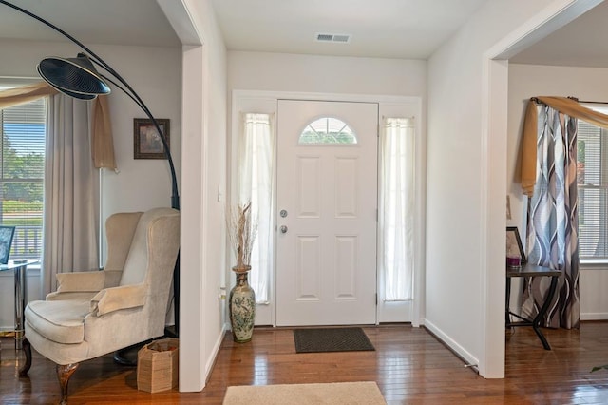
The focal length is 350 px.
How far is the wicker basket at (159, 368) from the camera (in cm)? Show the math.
Edge pixels: (157, 339), (157, 392)
Physical span ≈ 33.2 cm
Span in the image = 392 - 339 = 53 px
Depth = focal length · physical span / span in the image = 350 · 33.2 / 53 = 219.2 cm
